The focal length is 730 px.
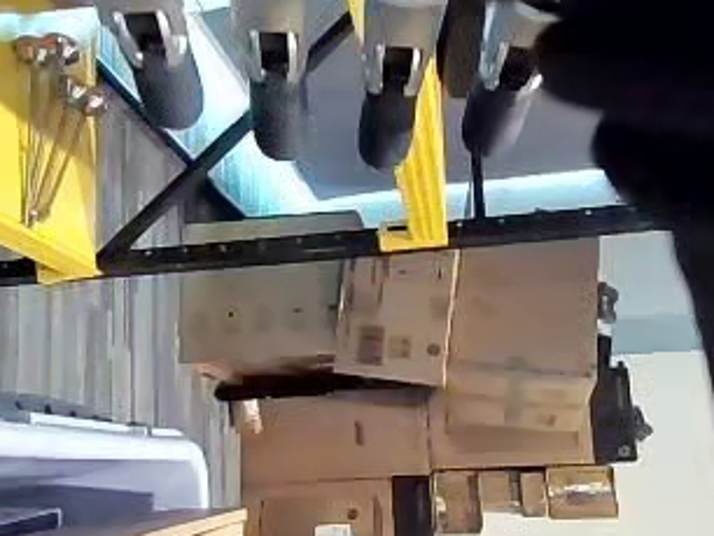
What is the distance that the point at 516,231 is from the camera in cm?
91.2

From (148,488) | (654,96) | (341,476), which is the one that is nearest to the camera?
(654,96)

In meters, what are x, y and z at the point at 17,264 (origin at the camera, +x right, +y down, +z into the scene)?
(-0.428, -0.003, 0.908)

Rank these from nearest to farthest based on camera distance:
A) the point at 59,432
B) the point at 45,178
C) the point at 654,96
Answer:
1. the point at 654,96
2. the point at 59,432
3. the point at 45,178

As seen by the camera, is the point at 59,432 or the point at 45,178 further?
the point at 45,178

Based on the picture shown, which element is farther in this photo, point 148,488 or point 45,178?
point 45,178

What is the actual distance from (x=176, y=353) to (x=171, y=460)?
875 mm

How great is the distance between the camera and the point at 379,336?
4.532 ft

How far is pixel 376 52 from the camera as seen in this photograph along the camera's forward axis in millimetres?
167

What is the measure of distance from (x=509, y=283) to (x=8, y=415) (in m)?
1.183

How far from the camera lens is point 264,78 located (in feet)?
0.596

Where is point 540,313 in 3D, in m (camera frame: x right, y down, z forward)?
(0.357, 0.092, 1.429)

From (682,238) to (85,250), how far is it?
0.851 metres

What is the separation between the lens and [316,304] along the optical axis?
1406 mm

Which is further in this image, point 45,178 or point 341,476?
point 341,476

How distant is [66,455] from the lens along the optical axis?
43.5cm

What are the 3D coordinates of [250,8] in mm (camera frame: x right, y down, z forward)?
(-20, -47, 139)

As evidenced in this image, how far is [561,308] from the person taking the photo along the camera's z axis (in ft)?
4.708

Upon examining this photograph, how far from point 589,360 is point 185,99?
4.340ft

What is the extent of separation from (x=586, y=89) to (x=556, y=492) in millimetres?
1824

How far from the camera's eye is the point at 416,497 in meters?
1.651

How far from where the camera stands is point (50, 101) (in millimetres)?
845

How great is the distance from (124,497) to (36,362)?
505 millimetres
